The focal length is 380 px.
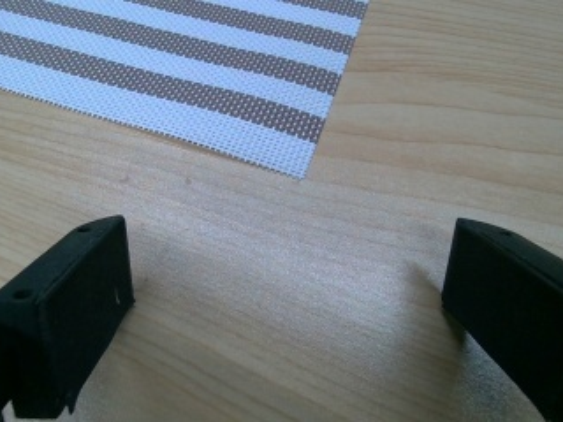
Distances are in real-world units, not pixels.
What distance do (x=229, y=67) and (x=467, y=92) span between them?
86 millimetres

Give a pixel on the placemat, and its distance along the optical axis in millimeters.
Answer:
[252,113], 130 millimeters

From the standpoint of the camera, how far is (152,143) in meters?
0.12

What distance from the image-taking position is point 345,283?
0.343ft

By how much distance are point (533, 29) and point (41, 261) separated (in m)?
0.19

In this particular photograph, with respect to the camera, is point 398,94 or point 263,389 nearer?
point 263,389

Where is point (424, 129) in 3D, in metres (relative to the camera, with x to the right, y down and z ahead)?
(0.048, -0.028, 0.132)

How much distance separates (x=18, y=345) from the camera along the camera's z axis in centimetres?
5.4

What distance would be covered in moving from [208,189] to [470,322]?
7.7 cm

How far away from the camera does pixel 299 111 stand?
5.20 inches

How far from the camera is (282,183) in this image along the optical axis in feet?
0.39

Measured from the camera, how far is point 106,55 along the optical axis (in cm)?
13.9

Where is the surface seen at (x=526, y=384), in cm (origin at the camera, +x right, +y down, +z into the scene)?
(4.3, 3.1, 7.0)

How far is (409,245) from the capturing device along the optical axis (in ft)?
0.37

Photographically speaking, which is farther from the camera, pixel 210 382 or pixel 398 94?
pixel 398 94

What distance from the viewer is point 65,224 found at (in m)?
0.11

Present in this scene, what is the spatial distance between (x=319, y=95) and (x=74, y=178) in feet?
0.28

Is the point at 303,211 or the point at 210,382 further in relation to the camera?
the point at 303,211
